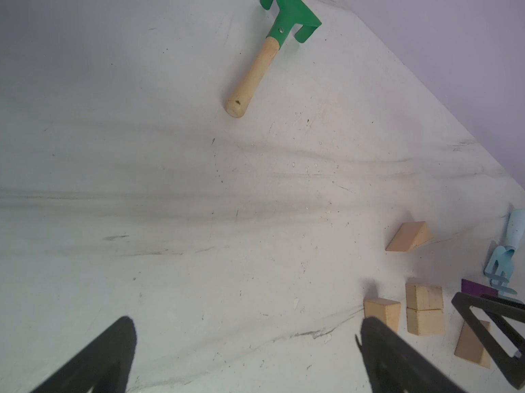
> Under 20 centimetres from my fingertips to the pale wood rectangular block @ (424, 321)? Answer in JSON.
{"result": false}
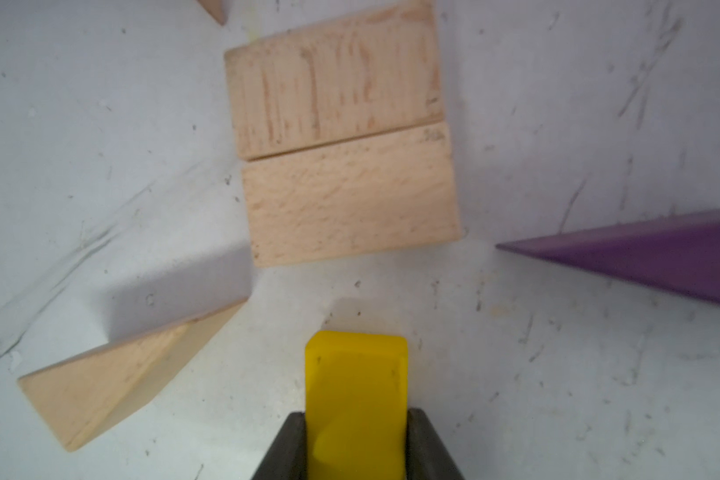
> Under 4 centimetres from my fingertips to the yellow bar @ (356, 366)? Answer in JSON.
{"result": true}
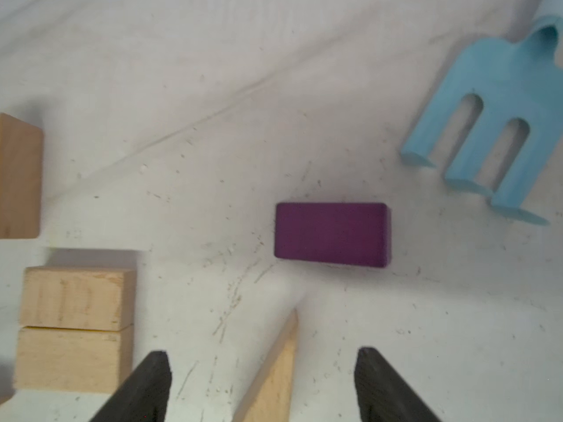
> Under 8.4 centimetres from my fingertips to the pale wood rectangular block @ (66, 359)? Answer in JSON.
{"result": false}
